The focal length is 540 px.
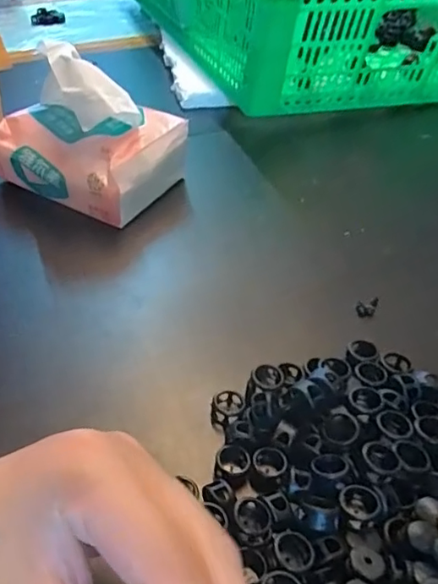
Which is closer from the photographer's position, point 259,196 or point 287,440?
point 287,440

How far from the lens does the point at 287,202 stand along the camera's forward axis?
461 mm

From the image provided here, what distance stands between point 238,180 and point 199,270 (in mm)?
124

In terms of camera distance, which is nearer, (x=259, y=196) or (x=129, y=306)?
(x=129, y=306)

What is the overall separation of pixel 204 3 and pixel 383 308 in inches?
16.29

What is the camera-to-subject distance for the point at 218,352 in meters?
0.33

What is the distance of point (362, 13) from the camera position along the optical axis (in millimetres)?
523

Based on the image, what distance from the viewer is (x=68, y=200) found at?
0.42m

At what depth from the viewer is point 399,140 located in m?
0.56

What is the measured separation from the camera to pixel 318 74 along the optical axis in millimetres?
547

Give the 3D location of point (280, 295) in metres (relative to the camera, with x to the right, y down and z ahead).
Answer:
(0.035, 0.005, 0.373)

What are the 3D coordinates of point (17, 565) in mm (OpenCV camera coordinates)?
(-59, 81, 144)

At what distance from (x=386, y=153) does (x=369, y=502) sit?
36.6 cm

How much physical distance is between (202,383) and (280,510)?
0.09 m

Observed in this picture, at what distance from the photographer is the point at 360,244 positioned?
1.400 feet

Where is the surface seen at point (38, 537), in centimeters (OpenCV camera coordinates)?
(-5.3, 7.2, 14.5)

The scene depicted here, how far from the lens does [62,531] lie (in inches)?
5.75

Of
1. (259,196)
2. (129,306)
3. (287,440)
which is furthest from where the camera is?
(259,196)

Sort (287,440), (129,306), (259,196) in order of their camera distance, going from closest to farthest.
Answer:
(287,440) < (129,306) < (259,196)

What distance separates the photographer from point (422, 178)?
0.51 metres

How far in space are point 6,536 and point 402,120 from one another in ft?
1.81

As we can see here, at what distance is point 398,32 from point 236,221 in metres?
0.38
